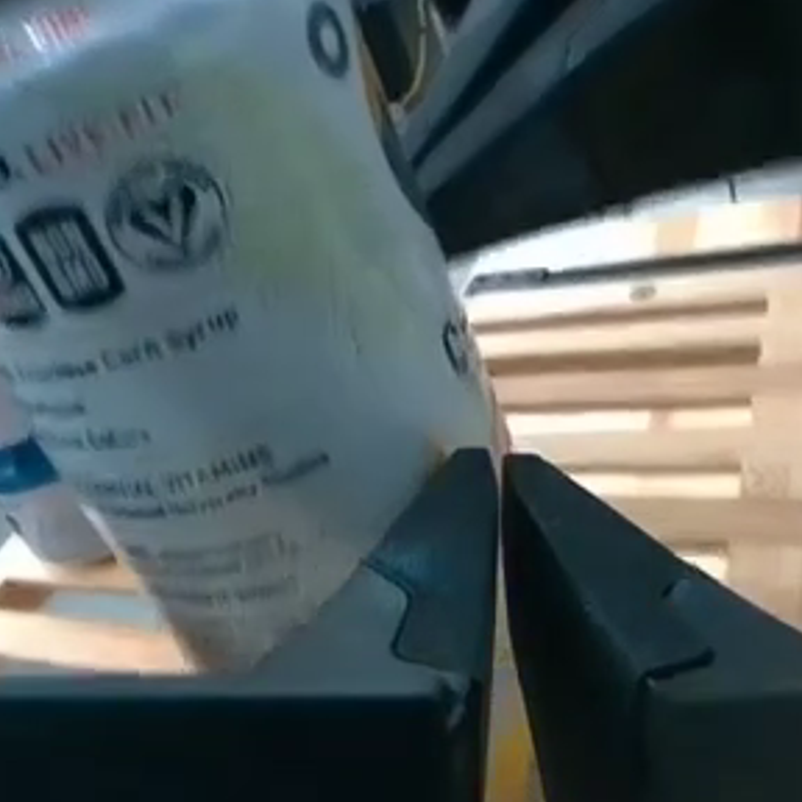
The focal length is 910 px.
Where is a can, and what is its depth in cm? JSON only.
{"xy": [107, 126], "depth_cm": 8.1}
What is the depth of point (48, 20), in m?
0.08
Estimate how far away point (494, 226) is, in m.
0.14
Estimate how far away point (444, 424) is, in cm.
10.9
